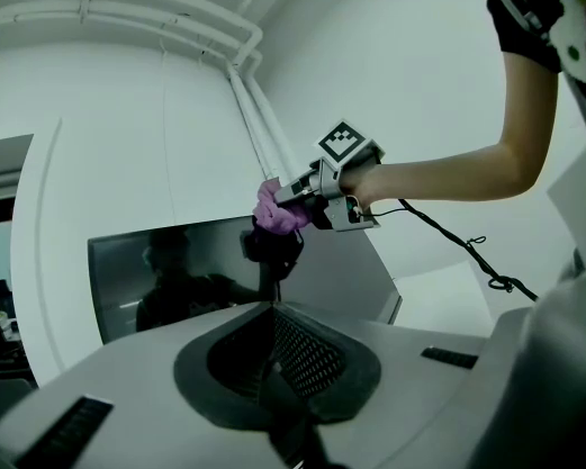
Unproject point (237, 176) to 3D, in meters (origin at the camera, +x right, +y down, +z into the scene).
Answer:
(-0.279, -0.297, 0.798)

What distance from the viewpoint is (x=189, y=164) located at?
62.2cm

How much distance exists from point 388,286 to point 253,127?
1.095 metres

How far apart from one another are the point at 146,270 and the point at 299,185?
24.8 centimetres

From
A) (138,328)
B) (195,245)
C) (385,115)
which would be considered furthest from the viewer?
(385,115)

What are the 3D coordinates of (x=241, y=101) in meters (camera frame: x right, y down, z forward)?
(-0.358, -0.959, 0.970)

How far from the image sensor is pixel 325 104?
0.972 metres

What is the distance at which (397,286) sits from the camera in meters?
0.863

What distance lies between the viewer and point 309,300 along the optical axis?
0.286 metres

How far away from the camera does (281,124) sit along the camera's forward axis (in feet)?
3.858

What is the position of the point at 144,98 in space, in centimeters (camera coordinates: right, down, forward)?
(-74.2, -68.1, 50.1)

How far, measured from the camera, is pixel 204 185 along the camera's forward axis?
65.1 centimetres

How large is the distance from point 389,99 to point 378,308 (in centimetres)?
110.5

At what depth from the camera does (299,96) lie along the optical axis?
3.460 ft

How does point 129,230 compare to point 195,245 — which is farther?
point 129,230

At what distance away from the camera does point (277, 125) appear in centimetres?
110.8

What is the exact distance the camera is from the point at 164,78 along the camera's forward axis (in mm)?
601

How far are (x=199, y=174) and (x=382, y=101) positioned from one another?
1112 mm

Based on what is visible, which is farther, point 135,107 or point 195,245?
point 135,107

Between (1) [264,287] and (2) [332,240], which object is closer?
(1) [264,287]

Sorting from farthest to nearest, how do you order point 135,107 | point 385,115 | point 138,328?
1. point 385,115
2. point 135,107
3. point 138,328

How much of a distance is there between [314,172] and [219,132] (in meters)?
0.849

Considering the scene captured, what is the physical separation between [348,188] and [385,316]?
356 mm
